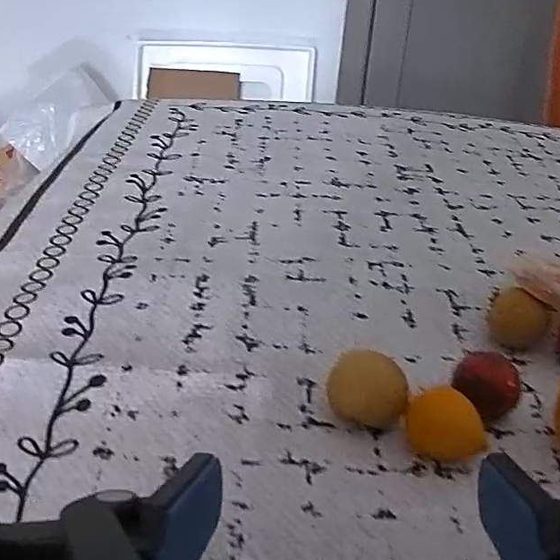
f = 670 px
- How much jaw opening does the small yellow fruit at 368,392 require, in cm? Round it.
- Best guess: 3 cm.
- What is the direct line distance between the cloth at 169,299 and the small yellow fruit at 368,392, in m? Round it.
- 0.10 m
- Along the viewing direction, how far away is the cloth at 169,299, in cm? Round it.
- Somewhere near 26 cm.
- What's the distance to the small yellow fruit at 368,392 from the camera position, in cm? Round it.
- 21 cm from the camera.
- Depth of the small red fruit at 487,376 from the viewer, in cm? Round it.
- Maybe 22 cm.
